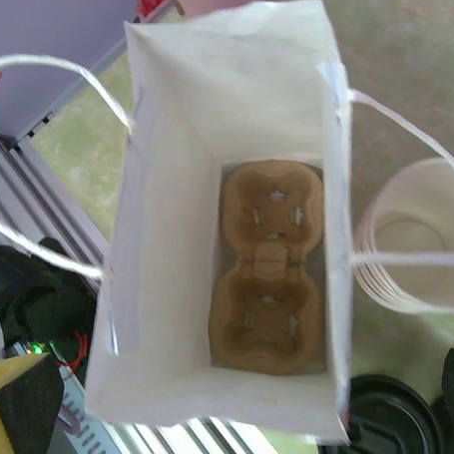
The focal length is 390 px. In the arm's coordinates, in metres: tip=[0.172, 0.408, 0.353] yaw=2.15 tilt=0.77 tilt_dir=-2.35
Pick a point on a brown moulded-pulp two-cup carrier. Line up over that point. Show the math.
Brown moulded-pulp two-cup carrier: at (266, 274)
Where the gripper would land: (313, 346)
Gap right in the picture ≈ -0.042 m
Gap up in the picture ≈ 0.069 m
Picture right, in the arm's axes = (cos(yaw), sin(yaw)) = (cos(2.15), sin(2.15)) = (-0.547, 0.837)
Picture up, in the arm's axes = (-sin(yaw), cos(yaw)) = (-0.837, -0.547)
Move = gap right · picture right + gap up · picture up = -0.042 · (-0.547, 0.837) + 0.069 · (-0.837, -0.547) = (-0.035, -0.073) m
Target = tip + move = (0.172, 0.408) + (-0.035, -0.073) = (0.137, 0.335) m
Distance to move = √((-0.035)² + (-0.073)²) = 0.081 m
Lined up before the move (within 0.02 m)? 0.081 ≥ 0.02, so no
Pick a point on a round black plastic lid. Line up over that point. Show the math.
Round black plastic lid: at (386, 414)
Where the gripper would land: (313, 346)
Gap right in the picture ≈ 0.051 m
Gap up in the picture ≈ -0.046 m
Picture right, in the arm's axes = (cos(yaw), sin(yaw)) = (cos(2.15), sin(2.15)) = (-0.547, 0.837)
Picture up, in the arm's axes = (-sin(yaw), cos(yaw)) = (-0.837, -0.547)
Move = gap right · picture right + gap up · picture up = 0.051 · (-0.547, 0.837) + (-0.046) · (-0.837, -0.547) = (0.011, 0.068) m
Target = tip + move = (0.172, 0.408) + (0.011, 0.068) = (0.183, 0.476) m
Distance to move = √(0.011² + 0.068²) = 0.069 m
Lined up before the move (within 0.02 m)? 0.069 ≥ 0.02, so no
